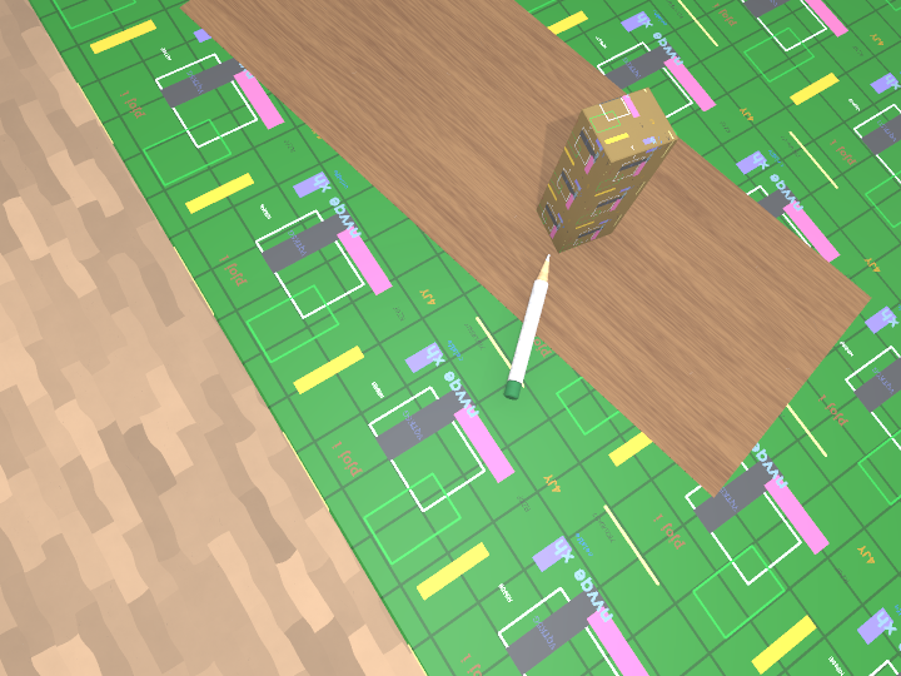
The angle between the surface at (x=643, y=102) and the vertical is 90 degrees.
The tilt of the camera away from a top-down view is 18 degrees.
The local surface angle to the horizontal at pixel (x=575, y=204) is 90 degrees.
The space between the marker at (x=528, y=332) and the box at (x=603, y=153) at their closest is 1 cm.
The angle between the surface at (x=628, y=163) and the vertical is 0 degrees.
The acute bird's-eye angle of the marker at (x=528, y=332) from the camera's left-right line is 74 degrees.
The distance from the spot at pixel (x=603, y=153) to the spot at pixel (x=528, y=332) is 15 cm.
